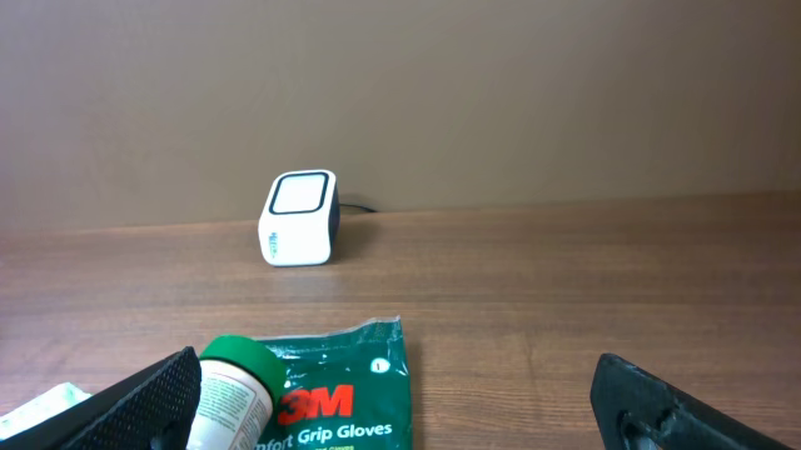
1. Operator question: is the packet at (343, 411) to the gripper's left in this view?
Yes
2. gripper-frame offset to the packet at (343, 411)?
It's 0.039m left, 0.171m down and 0.135m forward in the gripper's frame.
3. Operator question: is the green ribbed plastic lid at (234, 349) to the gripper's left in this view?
Yes
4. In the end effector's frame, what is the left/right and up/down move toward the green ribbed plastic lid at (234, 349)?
You'd move 0.113m left and 0.124m down.
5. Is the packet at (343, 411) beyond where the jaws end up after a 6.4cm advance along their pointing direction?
Yes
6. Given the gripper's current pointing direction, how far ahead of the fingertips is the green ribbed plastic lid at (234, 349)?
0.146m along the approach axis.
